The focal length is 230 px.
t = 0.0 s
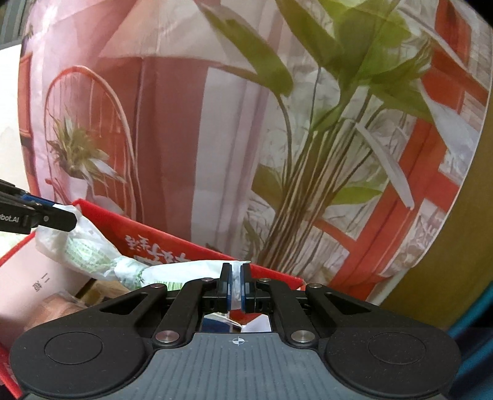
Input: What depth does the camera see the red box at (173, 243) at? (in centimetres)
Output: about 23.8 centimeters
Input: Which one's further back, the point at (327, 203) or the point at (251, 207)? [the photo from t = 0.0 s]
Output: the point at (251, 207)
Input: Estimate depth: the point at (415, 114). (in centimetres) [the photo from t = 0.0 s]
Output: about 20.2 centimeters
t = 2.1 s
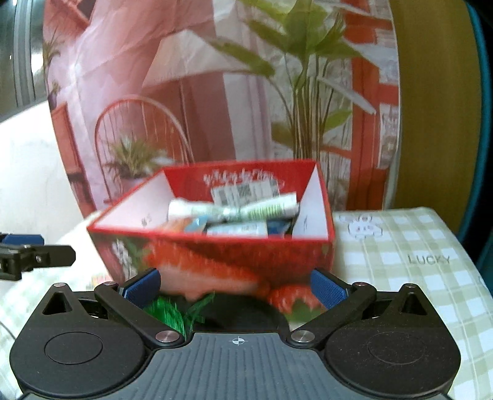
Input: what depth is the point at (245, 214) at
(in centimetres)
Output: about 40.0 centimeters
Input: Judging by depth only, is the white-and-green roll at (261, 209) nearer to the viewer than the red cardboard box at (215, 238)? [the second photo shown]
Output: no
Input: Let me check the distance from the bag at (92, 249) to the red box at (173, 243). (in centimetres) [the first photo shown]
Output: about 8.6 centimeters
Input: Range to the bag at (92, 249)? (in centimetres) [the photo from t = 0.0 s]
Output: about 18.6 centimeters
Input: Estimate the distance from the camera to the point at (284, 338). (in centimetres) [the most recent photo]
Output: about 5.7 centimeters
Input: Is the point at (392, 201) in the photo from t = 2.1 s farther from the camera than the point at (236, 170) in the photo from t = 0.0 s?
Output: yes
